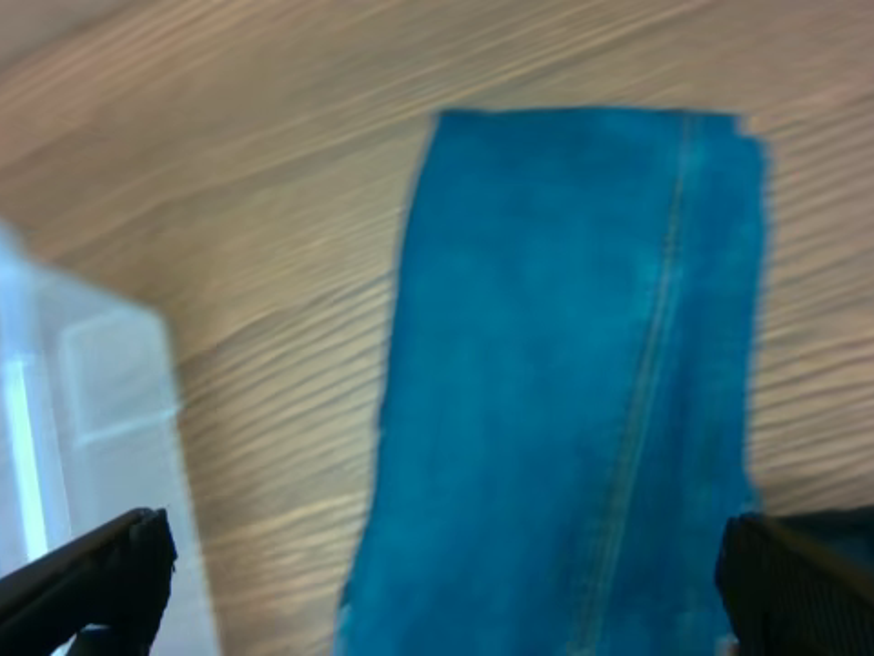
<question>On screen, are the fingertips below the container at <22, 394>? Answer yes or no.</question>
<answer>yes</answer>
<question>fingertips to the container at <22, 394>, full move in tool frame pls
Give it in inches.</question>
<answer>6.9 inches left, 2.2 inches down and 5.4 inches forward</answer>
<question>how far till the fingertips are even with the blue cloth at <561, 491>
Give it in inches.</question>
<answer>approximately 6.1 inches</answer>
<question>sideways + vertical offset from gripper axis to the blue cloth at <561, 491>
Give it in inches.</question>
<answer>2.2 inches right and 4.7 inches down</answer>
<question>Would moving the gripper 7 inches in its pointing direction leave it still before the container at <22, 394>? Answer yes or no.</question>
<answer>no</answer>
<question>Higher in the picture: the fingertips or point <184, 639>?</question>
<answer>the fingertips</answer>
